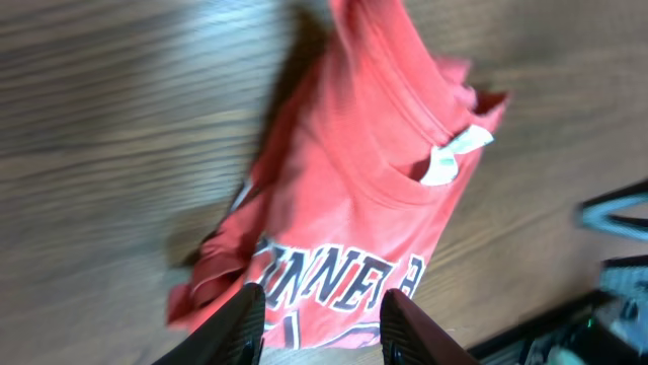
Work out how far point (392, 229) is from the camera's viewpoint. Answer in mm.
212 mm from the camera.

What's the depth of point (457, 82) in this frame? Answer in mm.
That's 220 mm.

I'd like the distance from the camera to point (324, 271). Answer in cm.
20.2 cm or so.

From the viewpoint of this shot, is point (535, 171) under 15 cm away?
No

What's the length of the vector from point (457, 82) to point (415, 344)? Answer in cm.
Somewhere around 19.8 cm.

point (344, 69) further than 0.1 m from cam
Yes

